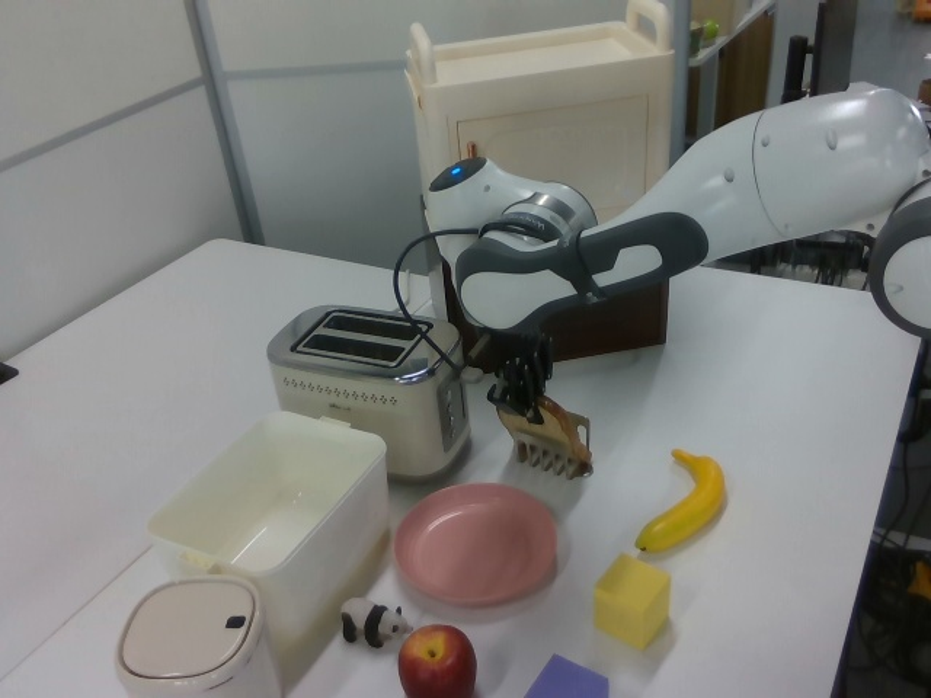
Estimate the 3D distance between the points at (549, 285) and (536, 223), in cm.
8.6
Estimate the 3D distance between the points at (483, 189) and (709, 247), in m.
0.259
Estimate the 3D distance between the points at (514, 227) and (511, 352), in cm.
20.7
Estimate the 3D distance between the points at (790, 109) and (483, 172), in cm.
31.7
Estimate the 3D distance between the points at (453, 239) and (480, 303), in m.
0.120
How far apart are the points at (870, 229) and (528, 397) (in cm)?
48.0
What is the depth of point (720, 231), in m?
0.735
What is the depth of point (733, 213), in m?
0.724
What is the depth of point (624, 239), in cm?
75.3
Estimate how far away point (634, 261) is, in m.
0.759
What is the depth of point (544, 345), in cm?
110.8
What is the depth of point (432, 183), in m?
0.931
